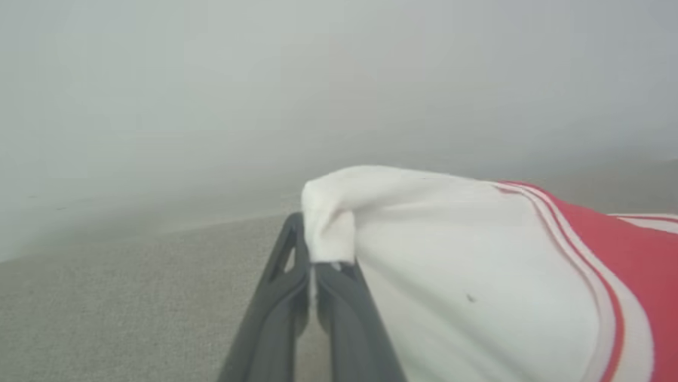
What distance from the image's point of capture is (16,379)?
9.85 inches

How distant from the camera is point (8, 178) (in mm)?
475

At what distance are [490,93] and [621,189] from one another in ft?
0.65

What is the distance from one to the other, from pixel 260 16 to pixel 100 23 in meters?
0.17

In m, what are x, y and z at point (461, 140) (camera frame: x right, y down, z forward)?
(0.180, -0.076, 0.557)

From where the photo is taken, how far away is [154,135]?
0.47 m

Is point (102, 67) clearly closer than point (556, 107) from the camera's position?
Yes

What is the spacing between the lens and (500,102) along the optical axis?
52.7cm

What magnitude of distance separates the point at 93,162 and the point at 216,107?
190mm

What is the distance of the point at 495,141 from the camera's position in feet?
1.87

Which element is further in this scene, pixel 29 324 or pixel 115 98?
pixel 115 98

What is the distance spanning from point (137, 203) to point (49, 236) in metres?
0.16

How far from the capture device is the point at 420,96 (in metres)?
0.50

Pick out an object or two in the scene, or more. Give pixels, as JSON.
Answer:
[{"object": "garment", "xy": [472, 291]}]

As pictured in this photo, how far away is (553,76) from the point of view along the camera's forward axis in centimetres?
51.5

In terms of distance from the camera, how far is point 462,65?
1.570 feet

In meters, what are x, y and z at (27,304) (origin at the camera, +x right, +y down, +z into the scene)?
(-0.272, 0.099, 0.304)

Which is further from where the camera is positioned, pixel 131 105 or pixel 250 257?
pixel 131 105
